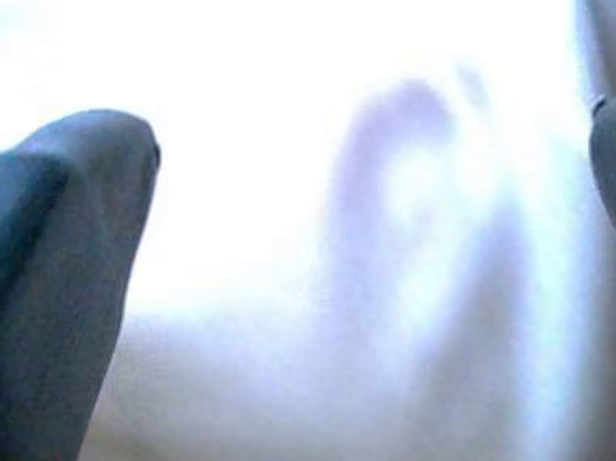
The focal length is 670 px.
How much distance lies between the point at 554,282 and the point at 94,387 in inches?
4.32

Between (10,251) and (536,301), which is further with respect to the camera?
(536,301)

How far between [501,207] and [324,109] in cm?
4.7

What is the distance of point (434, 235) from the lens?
0.153 m

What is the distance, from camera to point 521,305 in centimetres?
15.5

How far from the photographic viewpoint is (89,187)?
77 mm

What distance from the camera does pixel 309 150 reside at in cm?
15.1

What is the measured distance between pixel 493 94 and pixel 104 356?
105 mm

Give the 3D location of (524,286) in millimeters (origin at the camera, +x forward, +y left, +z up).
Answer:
(152, -51, -13)

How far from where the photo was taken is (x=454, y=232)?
15.2 cm

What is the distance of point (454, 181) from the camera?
150 mm

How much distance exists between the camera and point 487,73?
152 millimetres

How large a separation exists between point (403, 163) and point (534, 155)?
31 mm

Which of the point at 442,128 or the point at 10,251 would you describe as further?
the point at 442,128

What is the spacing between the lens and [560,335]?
6.26 inches

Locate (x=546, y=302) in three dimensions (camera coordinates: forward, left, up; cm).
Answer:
(15.6, -5.7, -1.8)

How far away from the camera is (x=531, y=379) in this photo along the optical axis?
16.0 cm

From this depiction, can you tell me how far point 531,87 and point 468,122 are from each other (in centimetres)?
1.8

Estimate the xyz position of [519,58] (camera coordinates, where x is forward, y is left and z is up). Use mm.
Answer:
(152, -51, 41)
